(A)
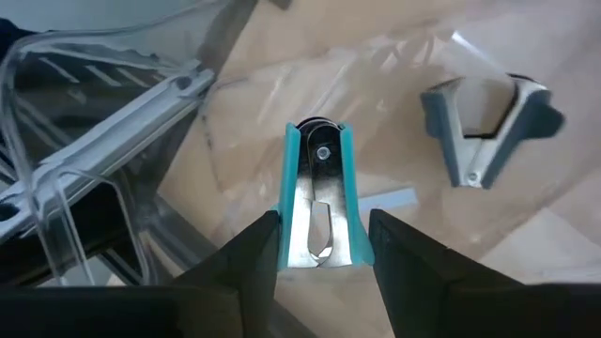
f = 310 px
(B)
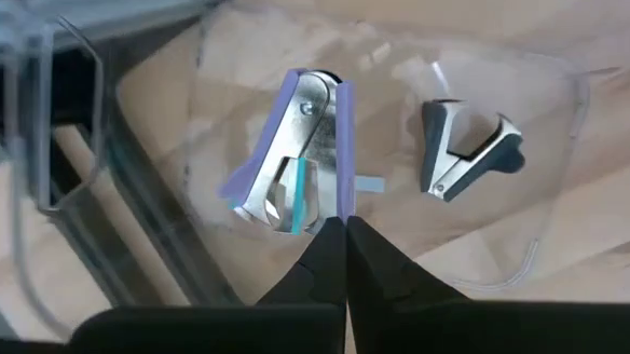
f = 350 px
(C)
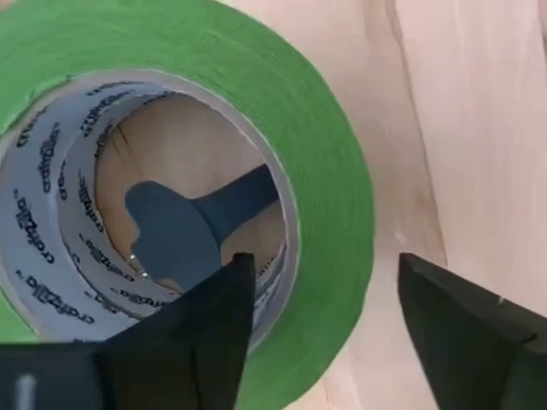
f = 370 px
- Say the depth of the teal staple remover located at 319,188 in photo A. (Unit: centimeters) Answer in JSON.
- {"estimate_cm": 10.1}
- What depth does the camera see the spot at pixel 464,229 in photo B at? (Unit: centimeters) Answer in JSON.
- {"estimate_cm": 21.9}
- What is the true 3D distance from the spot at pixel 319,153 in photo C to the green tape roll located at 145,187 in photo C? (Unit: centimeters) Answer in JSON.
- {"estimate_cm": 4.7}
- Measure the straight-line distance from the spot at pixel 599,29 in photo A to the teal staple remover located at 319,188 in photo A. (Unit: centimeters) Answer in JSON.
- {"estimate_cm": 15.0}
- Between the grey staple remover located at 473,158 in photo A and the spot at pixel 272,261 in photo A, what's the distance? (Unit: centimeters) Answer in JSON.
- {"estimate_cm": 11.3}
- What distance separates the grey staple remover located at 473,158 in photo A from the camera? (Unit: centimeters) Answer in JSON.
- {"estimate_cm": 14.5}
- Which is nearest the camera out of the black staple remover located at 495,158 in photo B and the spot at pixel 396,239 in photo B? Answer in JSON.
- {"estimate": "black staple remover located at 495,158 in photo B"}
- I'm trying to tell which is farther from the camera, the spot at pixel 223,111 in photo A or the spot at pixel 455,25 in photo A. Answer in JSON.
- {"estimate": "spot at pixel 223,111 in photo A"}
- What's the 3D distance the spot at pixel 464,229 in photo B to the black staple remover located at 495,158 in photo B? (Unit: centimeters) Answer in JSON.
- {"estimate_cm": 5.7}
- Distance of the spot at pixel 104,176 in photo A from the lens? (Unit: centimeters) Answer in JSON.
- {"estimate_cm": 16.6}
